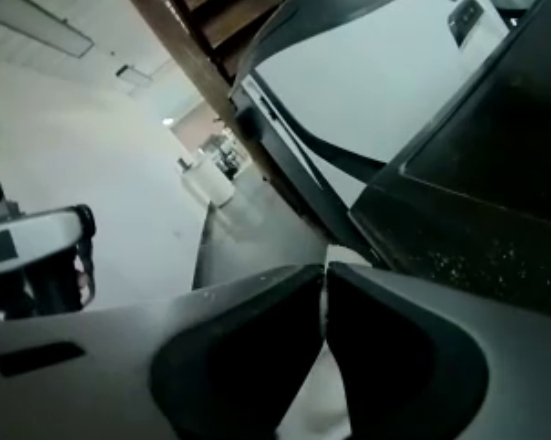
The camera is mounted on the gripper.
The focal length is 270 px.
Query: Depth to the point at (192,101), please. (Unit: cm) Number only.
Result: 450
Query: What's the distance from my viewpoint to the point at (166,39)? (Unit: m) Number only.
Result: 1.21
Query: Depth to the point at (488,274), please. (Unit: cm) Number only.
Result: 12
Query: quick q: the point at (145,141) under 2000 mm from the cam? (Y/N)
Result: N
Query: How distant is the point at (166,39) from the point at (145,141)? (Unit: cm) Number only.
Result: 301
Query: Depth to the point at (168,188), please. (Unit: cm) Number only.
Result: 371
